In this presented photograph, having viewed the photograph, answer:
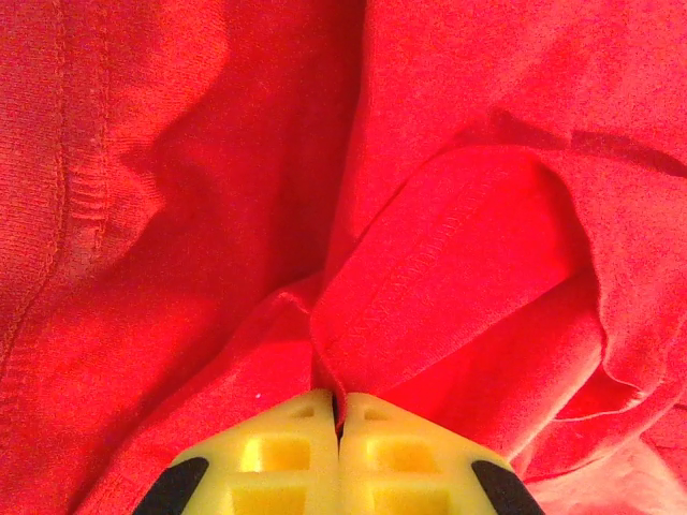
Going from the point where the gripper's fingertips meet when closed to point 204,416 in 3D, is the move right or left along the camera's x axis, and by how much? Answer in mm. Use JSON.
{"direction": "left", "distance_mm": 37}

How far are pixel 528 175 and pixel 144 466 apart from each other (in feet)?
0.43

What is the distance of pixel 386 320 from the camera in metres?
0.10

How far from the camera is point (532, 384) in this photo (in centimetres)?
11.8

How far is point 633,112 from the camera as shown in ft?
0.41

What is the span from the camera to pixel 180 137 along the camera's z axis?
99mm

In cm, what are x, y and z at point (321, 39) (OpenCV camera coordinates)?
(-0.4, -5.3, 10.0)

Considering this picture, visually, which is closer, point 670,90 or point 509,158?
point 509,158

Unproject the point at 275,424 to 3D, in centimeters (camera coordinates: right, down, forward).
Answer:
(-1.1, 2.9, 7.5)

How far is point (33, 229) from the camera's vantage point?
9.0 cm

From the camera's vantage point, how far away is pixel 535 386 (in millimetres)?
118

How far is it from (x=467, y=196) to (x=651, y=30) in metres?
0.08

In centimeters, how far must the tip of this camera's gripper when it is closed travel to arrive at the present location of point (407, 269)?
3.7

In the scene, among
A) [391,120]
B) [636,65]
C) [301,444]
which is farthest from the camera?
[636,65]

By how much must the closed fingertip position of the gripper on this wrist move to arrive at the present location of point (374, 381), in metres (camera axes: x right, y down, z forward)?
(0.008, -0.005, 0.008)

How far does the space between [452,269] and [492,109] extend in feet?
0.14

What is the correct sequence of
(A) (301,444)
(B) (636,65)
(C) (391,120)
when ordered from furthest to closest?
1. (B) (636,65)
2. (C) (391,120)
3. (A) (301,444)

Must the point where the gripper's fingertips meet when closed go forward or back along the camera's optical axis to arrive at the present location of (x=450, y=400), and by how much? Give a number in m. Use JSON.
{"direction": "forward", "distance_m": 0.026}

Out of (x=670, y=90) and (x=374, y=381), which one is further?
(x=670, y=90)

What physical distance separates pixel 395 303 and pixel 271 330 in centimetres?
3.5

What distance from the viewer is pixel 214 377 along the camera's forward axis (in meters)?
0.11

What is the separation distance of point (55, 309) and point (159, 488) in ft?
0.21

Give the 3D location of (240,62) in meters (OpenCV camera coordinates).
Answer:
(-0.023, -0.047, 0.100)

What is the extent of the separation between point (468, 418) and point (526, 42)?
10.1 cm

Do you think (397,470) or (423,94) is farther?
(423,94)

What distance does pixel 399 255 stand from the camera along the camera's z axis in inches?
4.04

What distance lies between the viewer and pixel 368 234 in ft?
0.33
